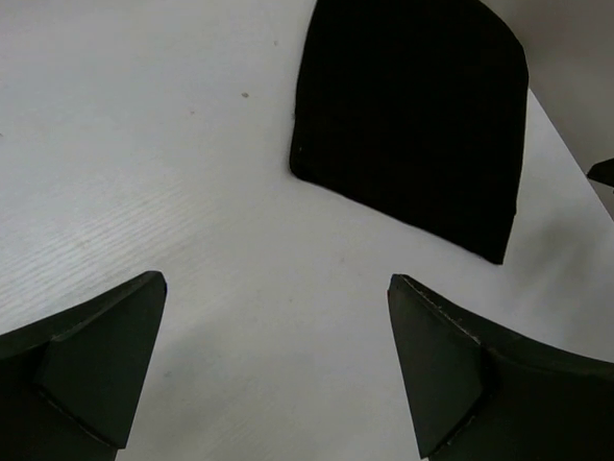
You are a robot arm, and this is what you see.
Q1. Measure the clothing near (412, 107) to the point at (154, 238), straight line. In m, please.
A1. The distance is about 0.31m.

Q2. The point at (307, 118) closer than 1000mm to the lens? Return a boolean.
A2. true

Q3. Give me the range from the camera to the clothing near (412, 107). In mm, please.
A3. About 465mm.

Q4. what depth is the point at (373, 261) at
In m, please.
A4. Depth: 0.40m.

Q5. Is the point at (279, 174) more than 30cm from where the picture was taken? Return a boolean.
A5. true

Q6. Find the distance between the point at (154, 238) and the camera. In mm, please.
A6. Its depth is about 320mm.

